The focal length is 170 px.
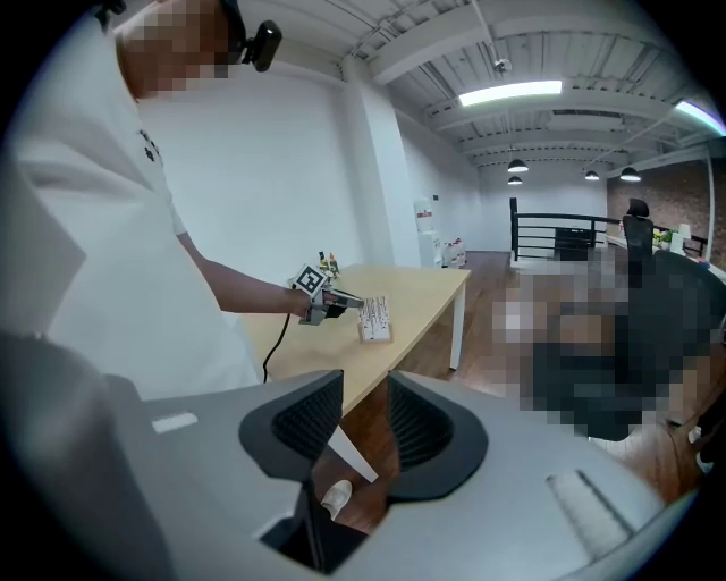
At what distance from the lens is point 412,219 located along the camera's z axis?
173.9cm

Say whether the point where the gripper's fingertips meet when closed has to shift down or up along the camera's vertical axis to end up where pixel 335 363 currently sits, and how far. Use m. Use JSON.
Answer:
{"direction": "down", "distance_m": 0.149}

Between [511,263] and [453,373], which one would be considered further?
[511,263]

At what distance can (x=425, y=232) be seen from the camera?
2.069 metres

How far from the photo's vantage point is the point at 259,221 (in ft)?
3.170

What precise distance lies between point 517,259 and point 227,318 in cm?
403.3

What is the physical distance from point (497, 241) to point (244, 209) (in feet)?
19.465

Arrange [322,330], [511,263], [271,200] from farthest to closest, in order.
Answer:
[511,263] > [271,200] > [322,330]

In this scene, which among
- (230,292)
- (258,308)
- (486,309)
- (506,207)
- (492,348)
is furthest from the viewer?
(506,207)

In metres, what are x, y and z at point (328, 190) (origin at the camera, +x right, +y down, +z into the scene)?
(-0.295, -0.801, 1.281)

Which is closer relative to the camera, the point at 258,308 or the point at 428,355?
the point at 258,308

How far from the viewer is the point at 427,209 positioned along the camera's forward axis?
1.995 metres

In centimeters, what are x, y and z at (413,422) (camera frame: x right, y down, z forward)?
(2.6, 7.3, 7.7)

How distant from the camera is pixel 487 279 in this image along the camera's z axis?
2322 mm

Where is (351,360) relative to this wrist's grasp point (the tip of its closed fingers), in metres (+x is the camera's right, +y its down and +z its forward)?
(-0.028, 0.139, 0.328)

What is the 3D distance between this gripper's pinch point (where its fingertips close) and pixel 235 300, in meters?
0.351

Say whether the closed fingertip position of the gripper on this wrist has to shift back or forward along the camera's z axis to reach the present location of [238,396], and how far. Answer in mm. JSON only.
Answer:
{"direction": "back", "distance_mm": 45}

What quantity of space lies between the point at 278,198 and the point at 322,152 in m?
0.583

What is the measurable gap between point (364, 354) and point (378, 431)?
75.5 cm

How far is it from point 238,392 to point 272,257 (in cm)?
116.6

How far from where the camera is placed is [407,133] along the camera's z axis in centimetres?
197.8

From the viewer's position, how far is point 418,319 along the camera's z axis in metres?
0.553

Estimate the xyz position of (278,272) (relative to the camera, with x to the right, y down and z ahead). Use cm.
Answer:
(-58.6, -10.2, 109.7)

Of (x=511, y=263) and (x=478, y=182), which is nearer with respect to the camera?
(x=511, y=263)

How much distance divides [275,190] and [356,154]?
2.890 ft

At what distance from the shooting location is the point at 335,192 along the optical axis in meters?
1.330

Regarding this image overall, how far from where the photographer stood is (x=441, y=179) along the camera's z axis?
2.706m
